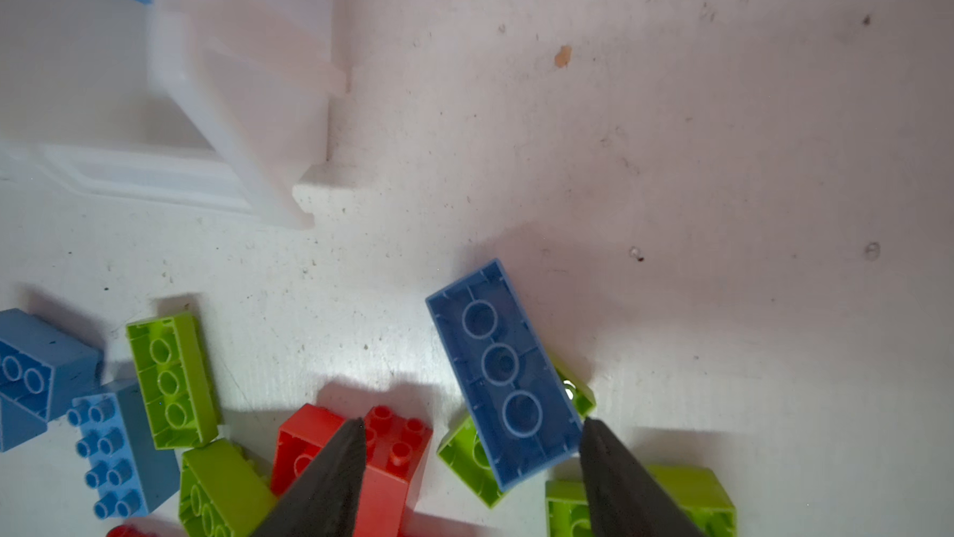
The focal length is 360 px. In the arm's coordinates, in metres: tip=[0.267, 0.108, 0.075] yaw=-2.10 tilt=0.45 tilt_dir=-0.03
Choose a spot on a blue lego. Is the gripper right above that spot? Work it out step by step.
Blue lego: pixel (525, 416)
Where the gripper would land: (485, 378)
Gap right in the image ≈ 0.014 m
Gap up in the image ≈ -0.009 m
Image right, in the arm's axes = (cos(yaw), sin(yaw)) = (cos(-2.10), sin(-2.10)) = (-0.505, -0.863)
Image up, in the arm's axes = (-sin(yaw), cos(yaw)) = (0.863, -0.505)
Move = gap right × image right + gap up × image up = 0.014 × (-0.505, -0.863) + (-0.009) × (0.863, -0.505) = (-0.015, -0.008) m
New position = tip + move = (0.267, 0.108) + (-0.015, -0.008) = (0.252, 0.100) m
Length of the move = √((-0.015)² + (-0.008)²) = 0.017 m
Lined up (within 0.02 m)? 0.017 < 0.02, so yes
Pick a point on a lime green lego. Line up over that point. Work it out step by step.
Lime green lego: pixel (169, 358)
Where the gripper would land: (485, 378)
Gap right in the image ≈ -0.166 m
Gap up in the image ≈ -0.015 m, ignoring height (the point only appears above the landing spot because of the viewpoint)
Image right, in the arm's axes = (cos(yaw), sin(yaw)) = (cos(-2.10), sin(-2.10)) = (-0.505, -0.863)
Image up, in the arm's axes = (-sin(yaw), cos(yaw)) = (0.863, -0.505)
Move = gap right × image right + gap up × image up = -0.166 × (-0.505, -0.863) + (-0.015) × (0.863, -0.505) = (0.071, 0.151) m
New position = tip + move = (0.267, 0.108) + (0.071, 0.151) = (0.338, 0.259) m
Length of the move = √(0.071² + 0.151²) = 0.167 m
Already lined up (within 0.02 m)? 0.167 ≥ 0.02, so no
